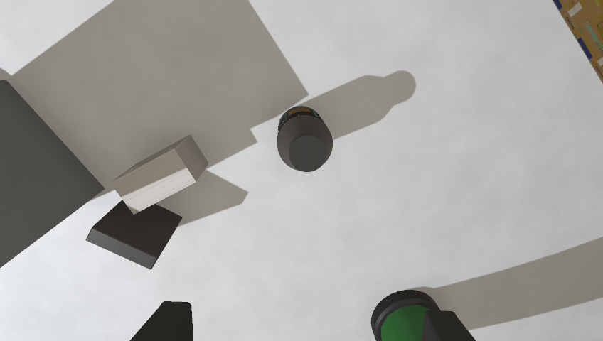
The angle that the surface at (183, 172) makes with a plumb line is 90°.
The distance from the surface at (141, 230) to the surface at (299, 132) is 18.4 centimetres.
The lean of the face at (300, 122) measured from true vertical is 29°.
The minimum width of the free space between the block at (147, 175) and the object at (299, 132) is 8.2 centimetres.
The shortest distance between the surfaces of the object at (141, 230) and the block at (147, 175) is 1.3 centimetres.
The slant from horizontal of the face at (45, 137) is 90°.
